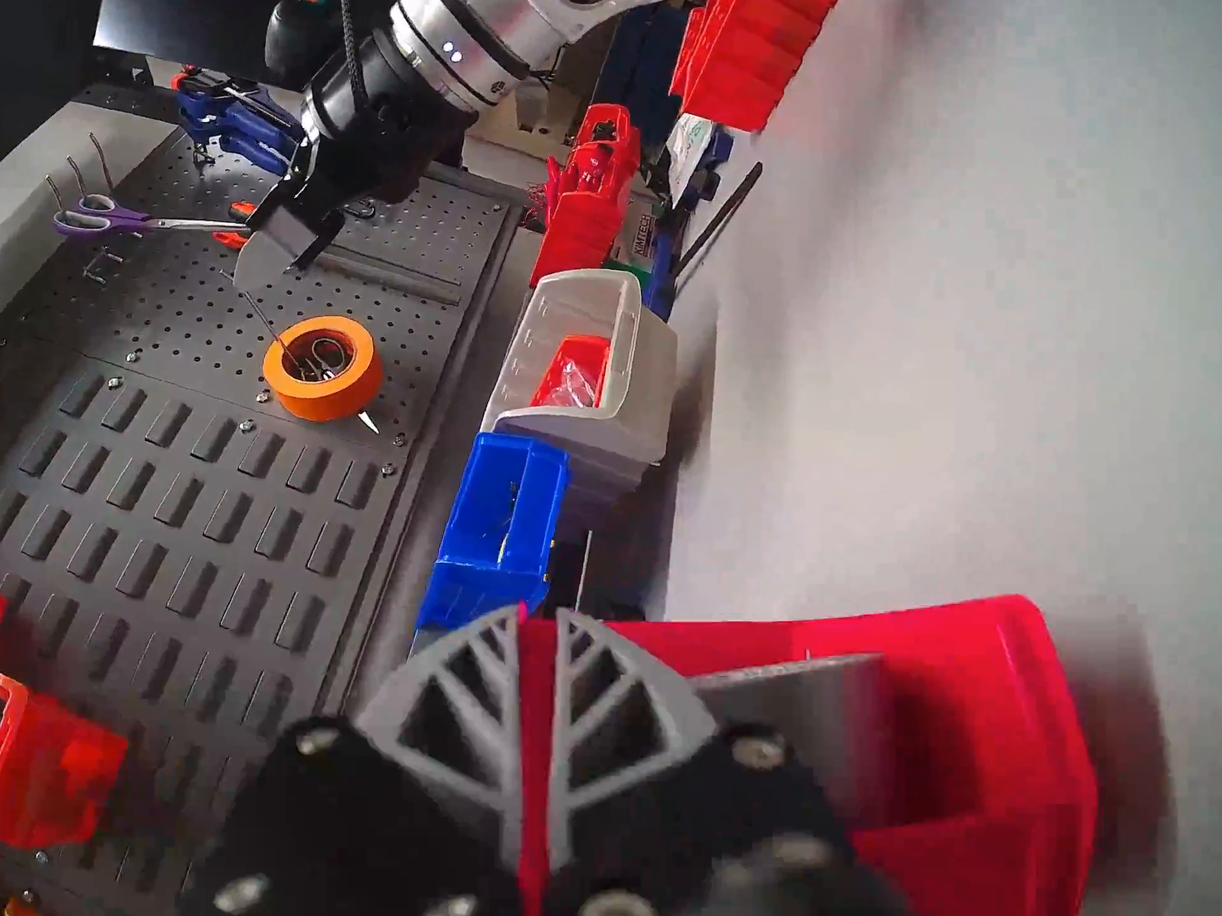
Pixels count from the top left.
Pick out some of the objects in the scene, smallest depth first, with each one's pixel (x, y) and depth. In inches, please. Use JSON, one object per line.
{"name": "white plastic bin", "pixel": [610, 445], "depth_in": 17.4}
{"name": "blue plastic bin", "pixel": [494, 551], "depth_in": 22.1}
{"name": "purple scissors", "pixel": [95, 214], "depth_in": 23.2}
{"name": "orange tape roll", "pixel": [346, 395], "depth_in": 23.7}
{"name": "blue clamp", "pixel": [658, 289], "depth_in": 26.1}
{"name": "blue clamp", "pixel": [261, 132], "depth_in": 27.4}

